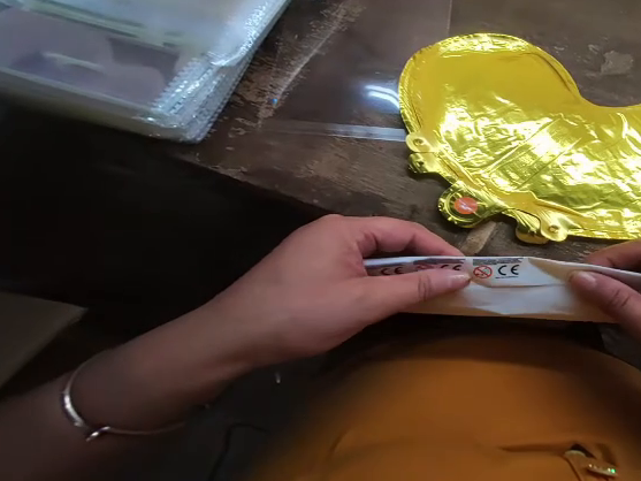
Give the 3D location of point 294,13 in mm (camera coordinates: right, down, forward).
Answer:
(-23, -230, 280)

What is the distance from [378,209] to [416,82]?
0.411ft

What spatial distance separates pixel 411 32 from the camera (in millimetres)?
261

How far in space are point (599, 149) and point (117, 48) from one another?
0.320 m

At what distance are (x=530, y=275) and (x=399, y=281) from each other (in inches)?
2.78

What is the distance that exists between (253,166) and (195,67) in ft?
0.267

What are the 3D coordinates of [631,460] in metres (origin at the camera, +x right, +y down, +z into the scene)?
(0.154, 0.153, 0.164)

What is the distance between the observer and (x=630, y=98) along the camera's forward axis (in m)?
0.211

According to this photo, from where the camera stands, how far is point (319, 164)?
261mm

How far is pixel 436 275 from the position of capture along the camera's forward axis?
18.0 cm

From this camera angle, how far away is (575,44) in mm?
225

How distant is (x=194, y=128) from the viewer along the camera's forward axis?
0.880 ft

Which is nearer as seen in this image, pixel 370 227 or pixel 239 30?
pixel 370 227

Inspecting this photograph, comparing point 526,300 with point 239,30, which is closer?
point 526,300

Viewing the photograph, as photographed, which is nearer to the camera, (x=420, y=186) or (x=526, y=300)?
(x=526, y=300)

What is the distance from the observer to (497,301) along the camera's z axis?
187 mm

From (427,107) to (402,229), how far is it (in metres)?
0.134

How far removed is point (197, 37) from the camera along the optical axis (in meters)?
0.244

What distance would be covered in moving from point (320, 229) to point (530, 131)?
176 mm

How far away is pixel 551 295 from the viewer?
0.175m

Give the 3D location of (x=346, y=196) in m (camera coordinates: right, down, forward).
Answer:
(0.017, -0.039, 0.254)
